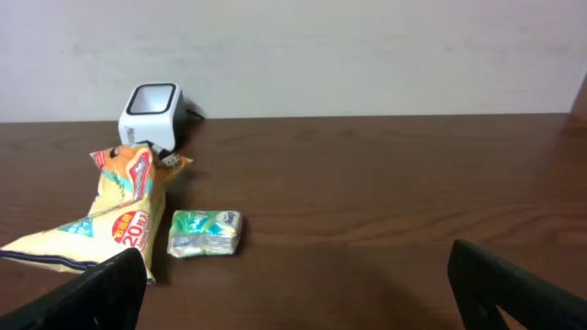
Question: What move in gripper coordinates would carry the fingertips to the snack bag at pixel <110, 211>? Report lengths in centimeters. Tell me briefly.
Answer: Go 17.5 cm left, 8.9 cm down and 16.7 cm forward.

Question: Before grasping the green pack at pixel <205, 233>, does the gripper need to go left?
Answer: yep

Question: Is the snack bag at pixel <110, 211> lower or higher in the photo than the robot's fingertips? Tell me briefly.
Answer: The snack bag at pixel <110, 211> is higher in the photo.

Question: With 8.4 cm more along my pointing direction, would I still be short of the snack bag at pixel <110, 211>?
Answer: yep

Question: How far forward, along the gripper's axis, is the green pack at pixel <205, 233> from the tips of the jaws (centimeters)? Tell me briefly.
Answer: 16.7 cm.

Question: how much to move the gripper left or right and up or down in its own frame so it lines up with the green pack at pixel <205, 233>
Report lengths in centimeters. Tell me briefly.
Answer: Move the gripper 8.5 cm left and 11.4 cm down.

